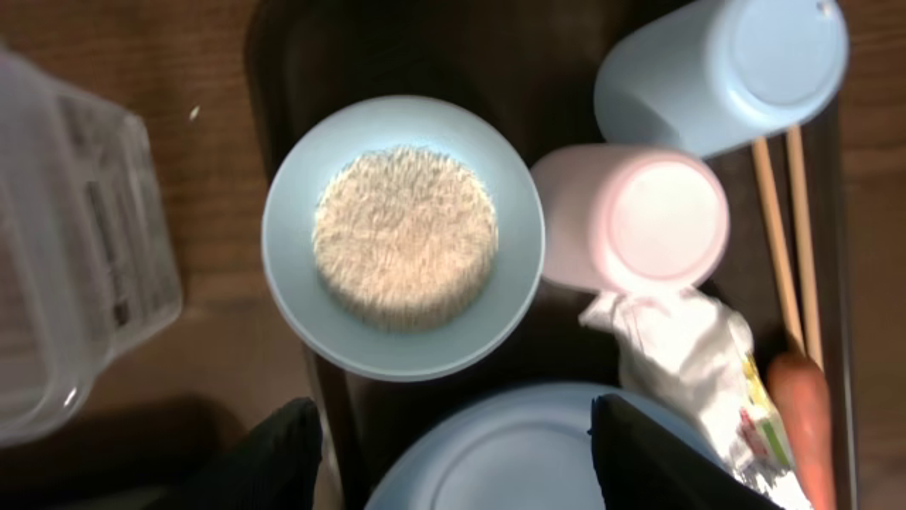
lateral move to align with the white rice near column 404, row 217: 2.5 cm left.
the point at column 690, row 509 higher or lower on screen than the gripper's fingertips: Lower.
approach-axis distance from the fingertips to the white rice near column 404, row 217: 14.3 cm.
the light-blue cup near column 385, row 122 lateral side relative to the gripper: Left.
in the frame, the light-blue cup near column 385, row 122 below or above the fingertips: Above.
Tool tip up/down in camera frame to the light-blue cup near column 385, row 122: Up.
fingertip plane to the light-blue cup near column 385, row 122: 14.6 cm.
